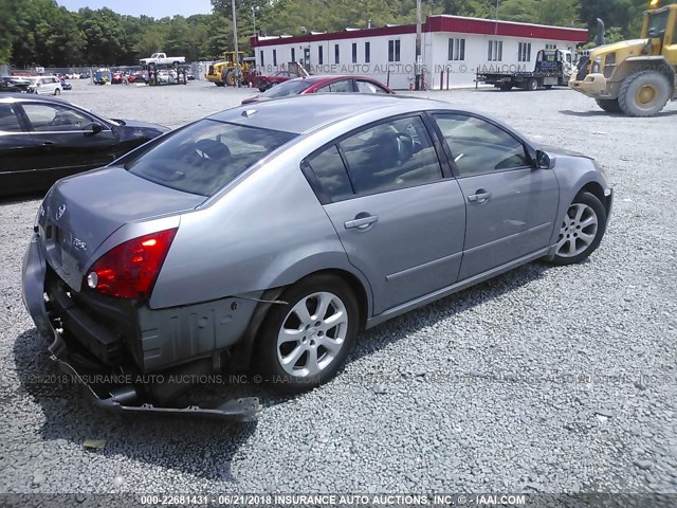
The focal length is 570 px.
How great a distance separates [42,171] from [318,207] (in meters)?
5.93

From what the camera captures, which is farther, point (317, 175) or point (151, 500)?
point (317, 175)

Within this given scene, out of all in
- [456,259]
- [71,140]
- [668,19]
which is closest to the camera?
[456,259]

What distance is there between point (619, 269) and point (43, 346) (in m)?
4.68

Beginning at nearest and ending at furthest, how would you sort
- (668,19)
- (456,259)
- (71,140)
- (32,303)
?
1. (32,303)
2. (456,259)
3. (71,140)
4. (668,19)

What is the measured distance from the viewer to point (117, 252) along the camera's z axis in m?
2.59

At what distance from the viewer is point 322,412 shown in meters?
3.07

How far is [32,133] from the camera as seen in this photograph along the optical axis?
7.46m

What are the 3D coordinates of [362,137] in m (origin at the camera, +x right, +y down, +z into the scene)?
(0.15, -0.72, 3.47)

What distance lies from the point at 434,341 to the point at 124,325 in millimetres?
2044

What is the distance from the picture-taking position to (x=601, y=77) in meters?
17.3

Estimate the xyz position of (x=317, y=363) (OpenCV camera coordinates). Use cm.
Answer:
(-12, 63, 324)

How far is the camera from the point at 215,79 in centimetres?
4878

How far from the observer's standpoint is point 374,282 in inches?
132

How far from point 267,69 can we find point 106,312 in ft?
175

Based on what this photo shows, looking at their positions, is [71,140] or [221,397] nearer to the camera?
[221,397]

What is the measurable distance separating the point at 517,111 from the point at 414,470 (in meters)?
19.1

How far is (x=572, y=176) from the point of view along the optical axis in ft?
15.6

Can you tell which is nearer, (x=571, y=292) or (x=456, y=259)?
(x=456, y=259)

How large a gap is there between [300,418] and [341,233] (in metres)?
1.02

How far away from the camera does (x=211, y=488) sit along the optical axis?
8.27ft

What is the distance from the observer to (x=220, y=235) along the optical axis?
271 cm

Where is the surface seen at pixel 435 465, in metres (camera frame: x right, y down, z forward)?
(0.46, 1.00, 2.67)
